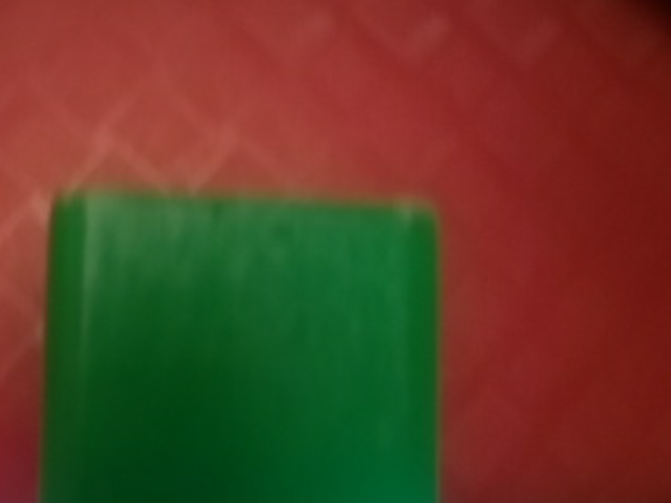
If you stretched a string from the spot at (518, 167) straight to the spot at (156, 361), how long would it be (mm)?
44
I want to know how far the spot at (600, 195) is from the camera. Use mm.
79
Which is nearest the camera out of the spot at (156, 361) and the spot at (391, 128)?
spot at (156, 361)
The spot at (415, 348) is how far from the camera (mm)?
56
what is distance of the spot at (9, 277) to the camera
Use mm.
60
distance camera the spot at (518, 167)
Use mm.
77
